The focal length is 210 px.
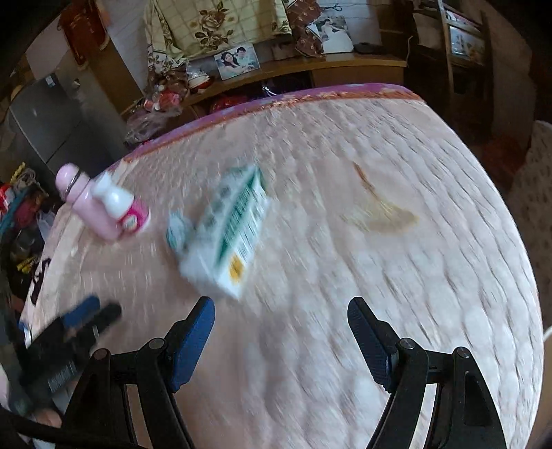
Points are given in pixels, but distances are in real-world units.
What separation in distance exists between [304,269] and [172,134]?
57.4cm

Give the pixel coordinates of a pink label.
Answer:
(135,217)

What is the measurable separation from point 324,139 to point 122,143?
217.4 cm

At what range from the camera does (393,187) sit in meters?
0.200

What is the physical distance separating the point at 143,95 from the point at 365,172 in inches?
70.56

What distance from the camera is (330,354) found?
0.453 feet

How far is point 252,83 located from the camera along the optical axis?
100.0cm

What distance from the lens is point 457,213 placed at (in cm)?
16.1

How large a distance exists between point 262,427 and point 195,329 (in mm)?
106

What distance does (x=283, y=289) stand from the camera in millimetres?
176

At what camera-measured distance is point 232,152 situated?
324 millimetres

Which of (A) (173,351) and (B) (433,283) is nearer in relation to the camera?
(A) (173,351)

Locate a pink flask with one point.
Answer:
[84, 200]

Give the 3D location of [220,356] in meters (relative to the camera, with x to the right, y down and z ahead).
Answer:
(-0.048, 0.094, 0.157)

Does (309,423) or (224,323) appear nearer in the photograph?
(309,423)

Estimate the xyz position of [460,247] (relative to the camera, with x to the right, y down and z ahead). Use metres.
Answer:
(0.170, 0.002, 0.144)

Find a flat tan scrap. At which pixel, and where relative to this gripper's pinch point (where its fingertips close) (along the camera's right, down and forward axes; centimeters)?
(380, 210), offset (9.9, -7.0, 6.1)

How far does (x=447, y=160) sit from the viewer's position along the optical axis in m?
0.199

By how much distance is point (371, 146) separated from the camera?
9.61 inches

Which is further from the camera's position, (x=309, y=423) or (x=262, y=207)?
(x=262, y=207)
